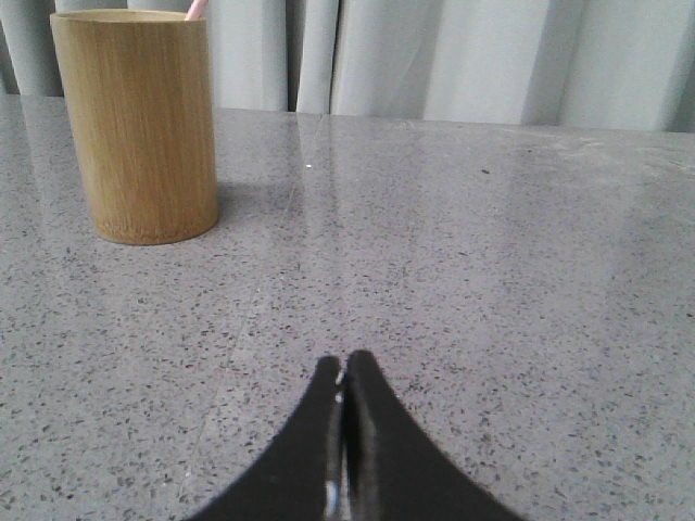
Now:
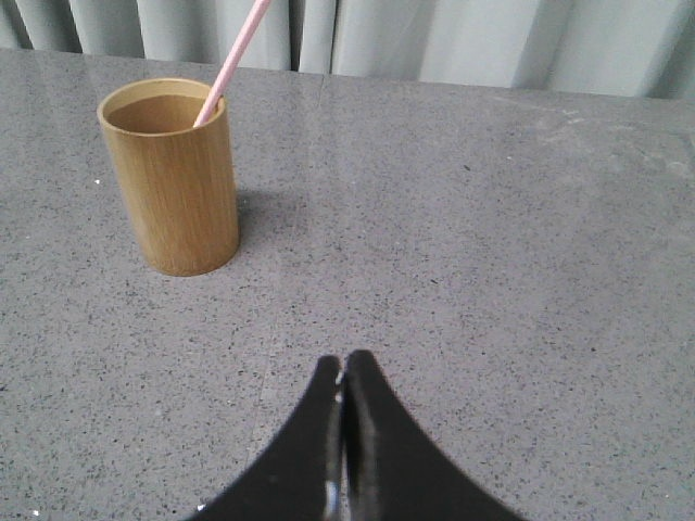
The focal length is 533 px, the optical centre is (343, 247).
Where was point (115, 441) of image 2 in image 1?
[1, 404]
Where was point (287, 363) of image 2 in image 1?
[271, 324]
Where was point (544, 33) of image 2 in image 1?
[549, 67]
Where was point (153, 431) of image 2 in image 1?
[63, 394]
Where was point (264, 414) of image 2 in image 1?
[234, 376]
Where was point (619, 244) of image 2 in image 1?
[682, 227]
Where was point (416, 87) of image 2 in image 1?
[420, 123]
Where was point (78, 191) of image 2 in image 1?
[32, 180]
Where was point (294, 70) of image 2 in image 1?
[291, 110]
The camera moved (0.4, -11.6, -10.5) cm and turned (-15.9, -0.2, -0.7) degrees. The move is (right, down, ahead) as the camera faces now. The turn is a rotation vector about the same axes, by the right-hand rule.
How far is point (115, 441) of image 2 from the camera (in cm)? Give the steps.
Match in image 1: (1, 404)
Lens distortion: small
Without the rotation = (1, 404) rotated by (15.9, 0.2, 0.7) degrees = (16, 248)
Disparity in y = 248 − 441 = -193 px
Pixels from centre = 248 − 247 = 1 px
Depth = (focal length × move down − pixels from centre × move ahead) ÷ disparity = (533 × (-11.6) − 1 × (-10.5)) ÷ (-193) = (-6182.8 − (-10.5)) ÷ (-193) = -6172.3 ÷ (-193) = 32.0 cm
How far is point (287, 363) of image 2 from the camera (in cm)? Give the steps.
Match in image 1: (271, 324)
Lens distortion: small
Without the rotation = (271, 324) rotated by (15.9, 0.2, 0.7) degrees = (273, 174)
Disparity in y = 174 − 363 = -189 px
Pixels from centre = 174 − 247 = -73 px
Depth = (focal length × move down − pixels from centre × move ahead) ÷ disparity = (533 × (-11.6) − (-73) × (-10.5)) ÷ (-189) = (-6182.8 − 766.5) ÷ (-189) = -6949.3 ÷ (-189) = 36.8 cm
